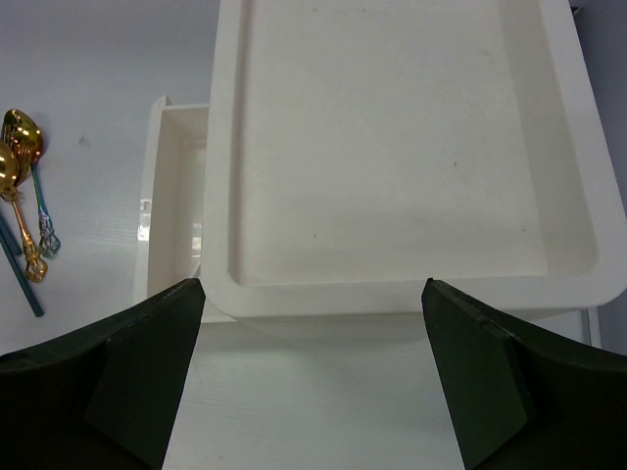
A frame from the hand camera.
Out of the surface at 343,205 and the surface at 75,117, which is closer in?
Pretty sure it's the surface at 343,205.

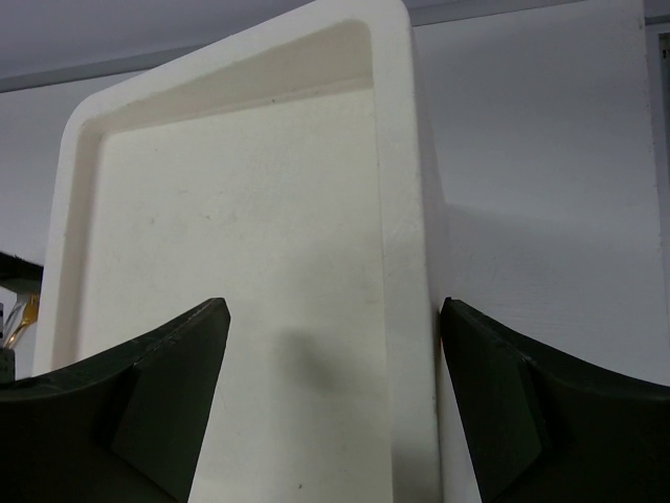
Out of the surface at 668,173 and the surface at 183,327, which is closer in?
Pretty sure it's the surface at 183,327.

